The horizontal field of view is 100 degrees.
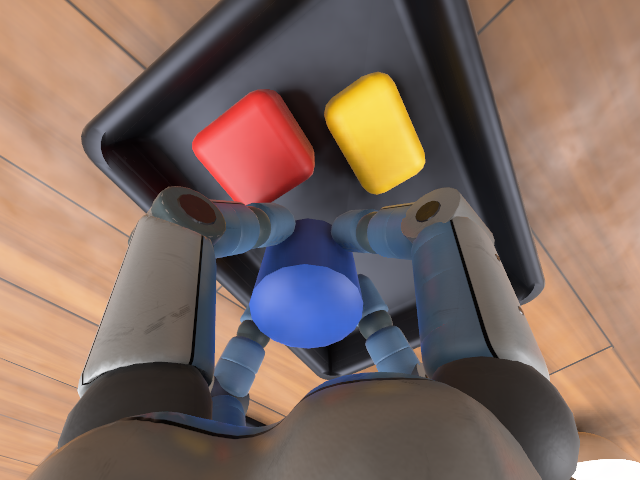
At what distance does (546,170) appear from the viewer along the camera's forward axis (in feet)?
0.677

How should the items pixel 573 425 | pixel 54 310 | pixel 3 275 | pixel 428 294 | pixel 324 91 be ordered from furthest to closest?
pixel 54 310
pixel 3 275
pixel 324 91
pixel 428 294
pixel 573 425

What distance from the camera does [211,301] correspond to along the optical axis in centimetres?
6.6

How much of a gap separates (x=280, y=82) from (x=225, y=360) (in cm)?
16.0

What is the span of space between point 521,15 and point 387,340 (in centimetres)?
20.3

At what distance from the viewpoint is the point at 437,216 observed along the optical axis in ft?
0.266

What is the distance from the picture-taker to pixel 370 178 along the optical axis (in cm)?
15.4

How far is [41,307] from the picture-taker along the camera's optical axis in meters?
0.262

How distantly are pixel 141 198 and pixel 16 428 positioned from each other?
46.3 centimetres

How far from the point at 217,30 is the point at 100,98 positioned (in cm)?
11.2

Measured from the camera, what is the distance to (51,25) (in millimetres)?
157

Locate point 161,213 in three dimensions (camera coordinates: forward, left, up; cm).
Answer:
(7.5, 4.4, 0.7)

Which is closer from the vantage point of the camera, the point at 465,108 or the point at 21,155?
the point at 465,108

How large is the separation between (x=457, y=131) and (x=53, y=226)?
313 mm

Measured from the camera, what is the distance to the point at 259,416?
0.364m

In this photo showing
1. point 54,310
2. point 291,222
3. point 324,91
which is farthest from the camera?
point 54,310

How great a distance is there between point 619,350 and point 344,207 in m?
0.378

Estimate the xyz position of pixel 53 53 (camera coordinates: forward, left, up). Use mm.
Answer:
(164, 161, 113)

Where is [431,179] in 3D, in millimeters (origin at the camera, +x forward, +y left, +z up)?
(195, -80, 44)

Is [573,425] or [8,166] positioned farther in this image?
[8,166]

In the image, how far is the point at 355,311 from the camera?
125 millimetres

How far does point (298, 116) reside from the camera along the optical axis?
0.173 metres

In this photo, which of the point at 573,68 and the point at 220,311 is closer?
the point at 573,68
